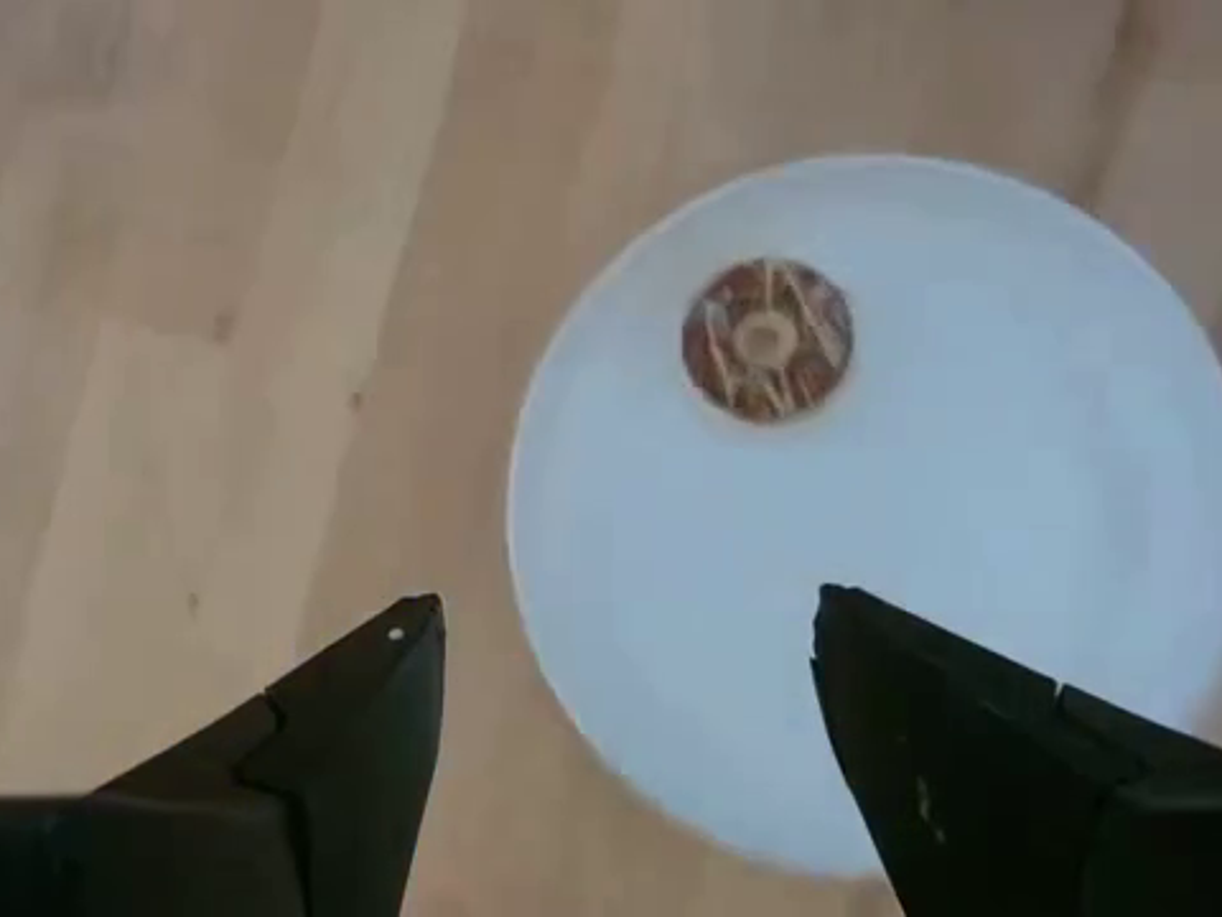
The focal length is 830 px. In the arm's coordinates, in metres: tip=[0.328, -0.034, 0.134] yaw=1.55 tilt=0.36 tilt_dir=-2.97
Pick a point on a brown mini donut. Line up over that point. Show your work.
Brown mini donut: pixel (767, 342)
Where the gripper would land: (616, 533)
Error right in the image ≈ 0.045 m
Error up in the image ≈ 0.056 m
Image right, in the arm's axes = (cos(yaw), sin(yaw)) = (cos(1.55), sin(1.55)) = (0.021, 1.000)
Image up, in the arm's axes = (-sin(yaw), cos(yaw)) = (-1.000, 0.021)
Move = error right * image right + error up * image up = 0.045 * (0.021, 1.000) + 0.056 * (-1.000, 0.021) = (-0.055, 0.046) m
New position = tip + move = (0.328, -0.034) + (-0.055, 0.046) = (0.273, 0.012) m
Distance to move = sqrt((-0.055)^2 + 0.046^2) = 0.072 m
Lined up before moving (within 0.02 m)? 0.072 >= 0.02, so no
